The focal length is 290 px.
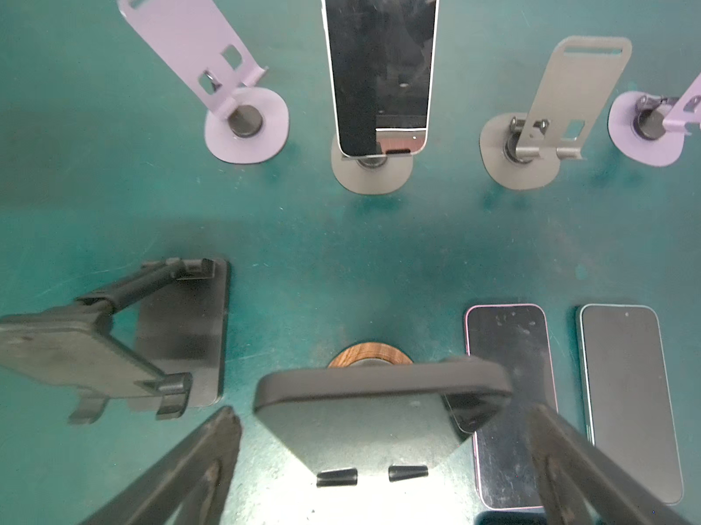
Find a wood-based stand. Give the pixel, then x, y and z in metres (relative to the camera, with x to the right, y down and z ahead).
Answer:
[369, 355], at (0.018, 0.073, 0.251)

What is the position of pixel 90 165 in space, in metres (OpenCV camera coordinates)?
(-0.249, -0.090, 0.317)

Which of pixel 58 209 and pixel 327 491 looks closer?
pixel 327 491

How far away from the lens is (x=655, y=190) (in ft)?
0.871

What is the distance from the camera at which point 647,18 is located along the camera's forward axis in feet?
1.006

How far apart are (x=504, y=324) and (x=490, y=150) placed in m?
0.165

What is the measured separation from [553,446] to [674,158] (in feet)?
1.235

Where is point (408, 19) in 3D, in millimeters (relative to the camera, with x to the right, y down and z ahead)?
(37, -143, 178)

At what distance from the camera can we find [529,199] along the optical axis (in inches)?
10.81

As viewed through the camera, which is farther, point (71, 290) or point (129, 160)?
point (129, 160)

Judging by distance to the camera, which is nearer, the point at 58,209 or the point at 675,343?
the point at 675,343

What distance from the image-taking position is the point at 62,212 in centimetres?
30.9

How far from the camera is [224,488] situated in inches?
3.69

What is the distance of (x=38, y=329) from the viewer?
0.164 m

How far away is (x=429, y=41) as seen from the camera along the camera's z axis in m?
0.186

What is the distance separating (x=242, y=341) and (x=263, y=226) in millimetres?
99

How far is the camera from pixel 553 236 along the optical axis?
26.5cm

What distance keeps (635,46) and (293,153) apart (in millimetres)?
410
